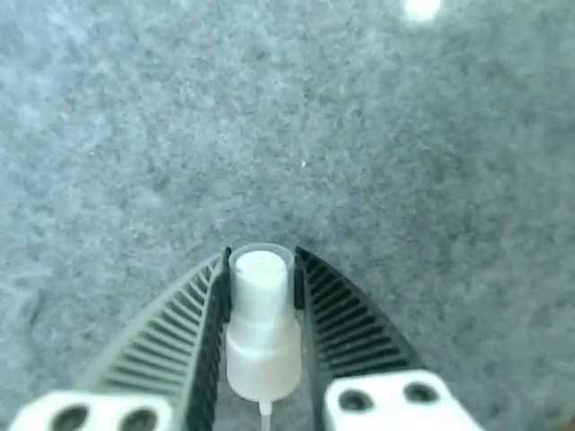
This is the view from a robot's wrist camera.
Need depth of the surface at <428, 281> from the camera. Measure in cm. 14.9 centimeters.
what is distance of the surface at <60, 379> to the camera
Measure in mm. 145 millimeters.
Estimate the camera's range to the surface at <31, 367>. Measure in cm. 14.3 centimeters.
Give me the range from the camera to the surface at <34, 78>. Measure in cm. 12.1 centimeters.
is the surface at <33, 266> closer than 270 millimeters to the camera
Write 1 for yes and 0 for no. 1
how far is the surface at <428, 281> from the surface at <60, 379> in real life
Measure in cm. 13.7 centimeters.
